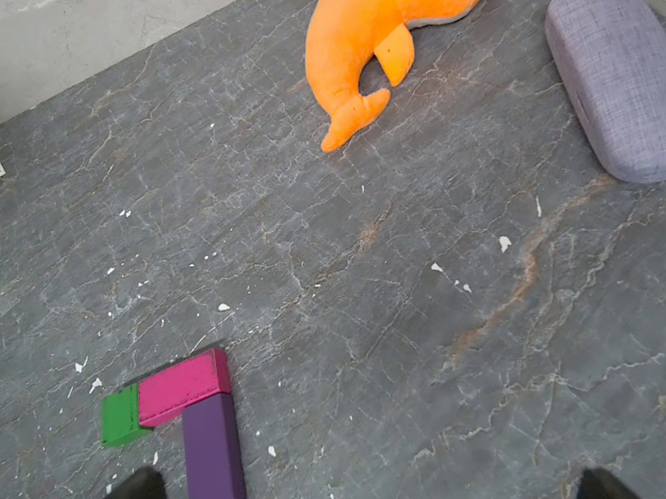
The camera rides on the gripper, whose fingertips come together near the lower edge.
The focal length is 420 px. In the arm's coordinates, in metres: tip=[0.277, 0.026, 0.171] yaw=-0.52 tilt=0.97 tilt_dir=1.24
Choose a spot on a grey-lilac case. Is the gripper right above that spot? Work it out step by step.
Grey-lilac case: at (626, 78)
Spot straight below the gripper: (453, 484)
Offset right in the picture ~ 0.127 m
Offset up in the picture ~ 0.210 m
Picture right, in the arm's axes = (cos(yaw), sin(yaw)) = (cos(-0.52), sin(-0.52)) = (0.868, -0.497)
Picture up, in the arm's axes = (-sin(yaw), cos(yaw)) = (0.497, 0.868)
Move = offset right * picture right + offset up * picture up = 0.127 * (0.868, -0.497) + 0.210 * (0.497, 0.868) = (0.215, 0.119) m
Goal = tip + move = (0.277, 0.026) + (0.215, 0.119) = (0.492, 0.145) m
Distance to move = sqrt(0.215**2 + 0.119**2) = 0.246 m
Lined up (within 0.02 m)? 0.246 >= 0.02, so no
